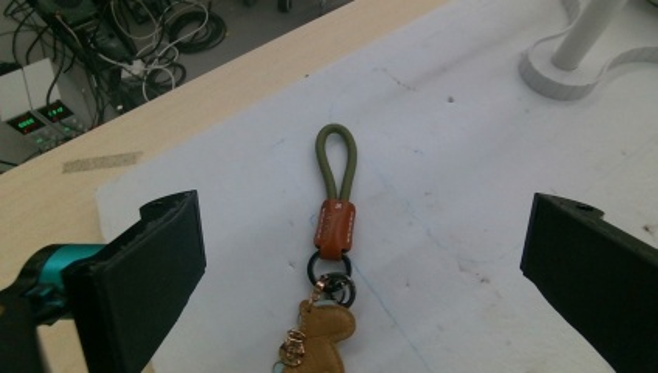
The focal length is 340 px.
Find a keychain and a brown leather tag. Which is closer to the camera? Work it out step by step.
Keychain: pixel (309, 355), depth ≈ 18.8 cm
Brown leather tag: pixel (332, 241), depth ≈ 21.1 cm
Depths: 18.8 < 21.1
Answer: keychain
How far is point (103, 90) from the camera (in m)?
1.146
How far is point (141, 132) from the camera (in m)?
0.297
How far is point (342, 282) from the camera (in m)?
0.205
